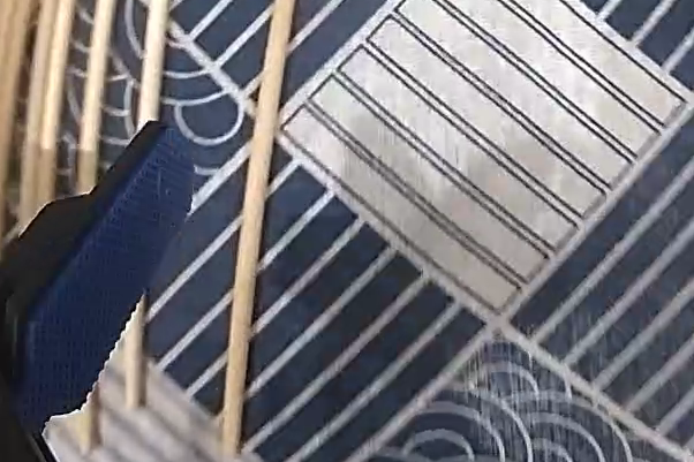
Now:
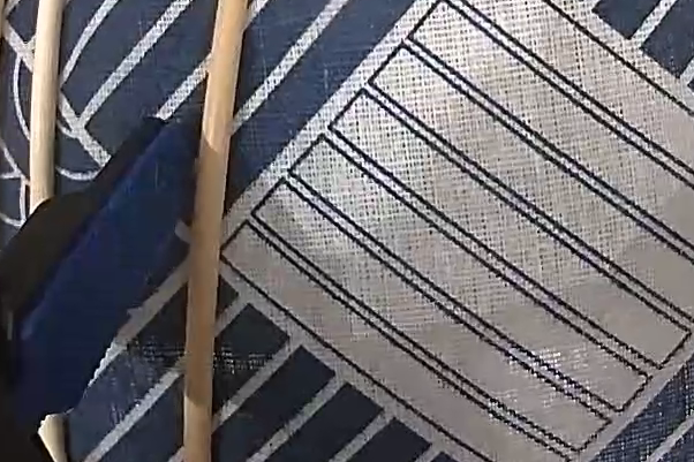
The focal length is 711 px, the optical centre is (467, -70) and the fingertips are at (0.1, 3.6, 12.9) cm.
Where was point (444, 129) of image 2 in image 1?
[443, 42]
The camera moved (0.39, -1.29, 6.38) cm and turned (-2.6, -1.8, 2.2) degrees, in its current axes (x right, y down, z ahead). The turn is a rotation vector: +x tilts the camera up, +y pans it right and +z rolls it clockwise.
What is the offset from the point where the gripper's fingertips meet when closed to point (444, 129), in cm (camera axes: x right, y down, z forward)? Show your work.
Same point in image 1: (443, 42)
Lens distortion: small
Corrected for the turn = (443, 42) rotated by (2.6, 1.8, -2.2) degrees = (469, 10)
Disparity in y = 10 - 129 = -119 px
Pixels from centre = 10 - (-70) = 80 px
Depth = (focal length · move down - pixels from centre · move ahead) / disparity = (711 · (-1.29) - 80 · 6.38) / (-119) = (-917.19 - 510.4) / (-119) = -1427.59 / (-119) = 12.0 cm
Right of the camera = (x - centre x) · depth / focal length = (444 - 467) · 12.0 / 711 = -0.4 cm
Down from the camera = (y - centre y) · depth / focal length = (129 - (-70)) · 12.0 / 711 = 3.4 cm
From the fingertips = (right, down, depth) - fingertips = (-0.4, 3.4, 12.0) - (0.1, 3.6, 12.9) = (-0.5, -0.2, -0.9) cm
Is that point where the fingertips would close? yes
